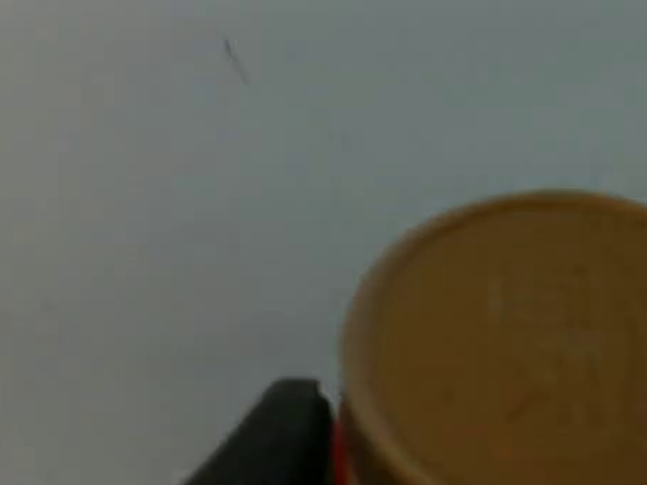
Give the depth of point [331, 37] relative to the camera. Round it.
10 inches.

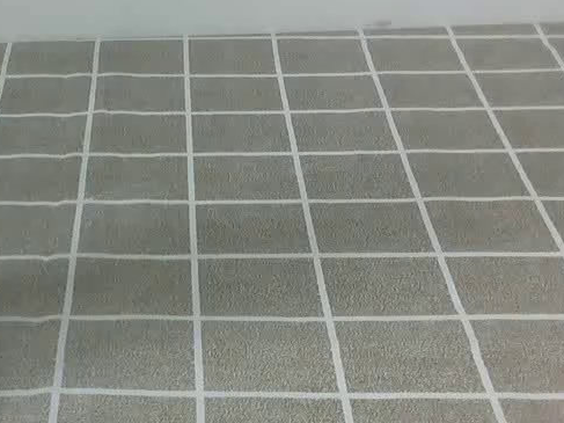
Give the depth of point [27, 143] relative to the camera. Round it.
19 inches.

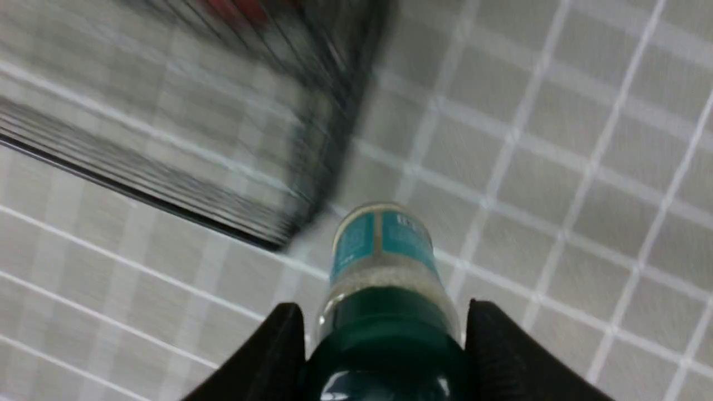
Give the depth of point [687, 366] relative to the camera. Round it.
13 inches.

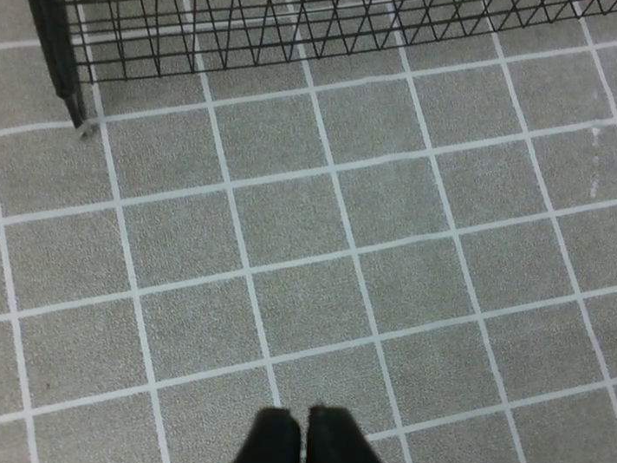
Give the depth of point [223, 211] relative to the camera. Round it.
13 inches.

